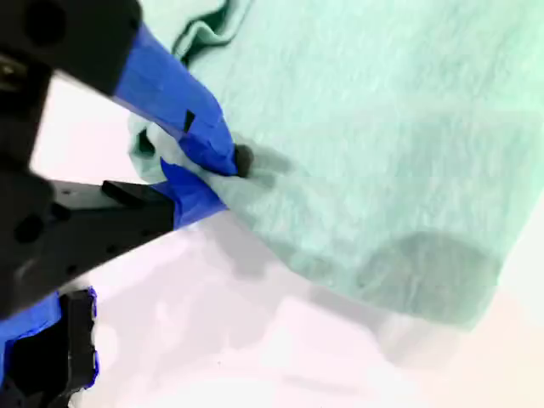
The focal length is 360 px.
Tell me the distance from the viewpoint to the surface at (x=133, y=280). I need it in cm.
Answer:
21.9 centimeters
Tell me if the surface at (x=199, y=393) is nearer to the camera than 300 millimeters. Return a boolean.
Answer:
true
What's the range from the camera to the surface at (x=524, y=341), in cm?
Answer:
12.5 centimeters
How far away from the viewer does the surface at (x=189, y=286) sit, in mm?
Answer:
198 millimeters
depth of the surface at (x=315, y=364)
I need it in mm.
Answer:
162 millimeters
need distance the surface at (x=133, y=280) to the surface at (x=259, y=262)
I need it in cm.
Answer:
9.1 centimeters
